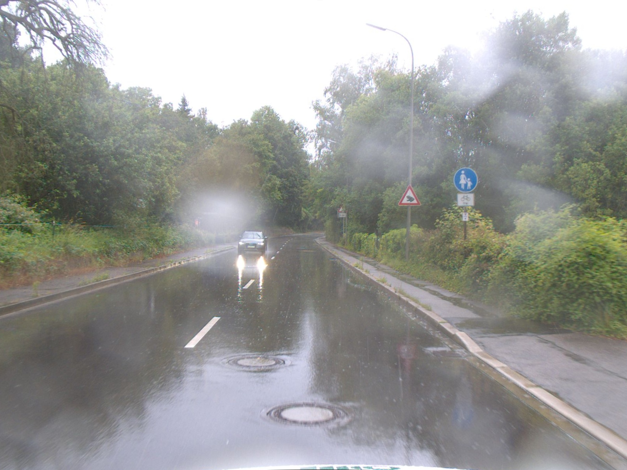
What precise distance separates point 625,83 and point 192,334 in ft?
116

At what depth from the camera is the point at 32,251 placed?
653 inches

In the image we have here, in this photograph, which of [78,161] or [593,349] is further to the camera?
[78,161]

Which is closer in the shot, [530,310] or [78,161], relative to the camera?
[530,310]

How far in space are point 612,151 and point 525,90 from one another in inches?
248

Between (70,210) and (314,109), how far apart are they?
41.0 metres

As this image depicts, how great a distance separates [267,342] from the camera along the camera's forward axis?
893cm

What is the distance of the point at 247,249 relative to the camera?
43415 mm

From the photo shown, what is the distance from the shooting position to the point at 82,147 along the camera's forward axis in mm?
23257

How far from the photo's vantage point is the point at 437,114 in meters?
37.7

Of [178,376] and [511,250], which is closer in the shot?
[178,376]

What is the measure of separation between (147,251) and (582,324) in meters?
23.2

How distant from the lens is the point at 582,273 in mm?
9419

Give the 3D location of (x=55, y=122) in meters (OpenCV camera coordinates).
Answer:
(-9.81, -4.06, 24.04)

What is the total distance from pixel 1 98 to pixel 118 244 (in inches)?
257

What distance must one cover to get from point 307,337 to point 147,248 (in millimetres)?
21325

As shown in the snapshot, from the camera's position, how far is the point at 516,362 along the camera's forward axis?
7531mm

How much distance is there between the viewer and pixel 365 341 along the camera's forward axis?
29.9ft

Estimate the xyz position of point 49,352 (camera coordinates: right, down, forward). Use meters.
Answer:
(-9.57, 4.06, 23.01)

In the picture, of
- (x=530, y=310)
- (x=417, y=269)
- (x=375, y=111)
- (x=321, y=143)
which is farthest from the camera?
(x=321, y=143)

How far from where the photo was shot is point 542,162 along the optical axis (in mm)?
36038

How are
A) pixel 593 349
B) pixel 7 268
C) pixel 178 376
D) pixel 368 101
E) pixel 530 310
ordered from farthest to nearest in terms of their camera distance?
pixel 368 101 > pixel 7 268 > pixel 530 310 > pixel 593 349 > pixel 178 376

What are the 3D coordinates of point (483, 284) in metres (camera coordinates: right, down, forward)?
(3.71, 1.04, 13.82)
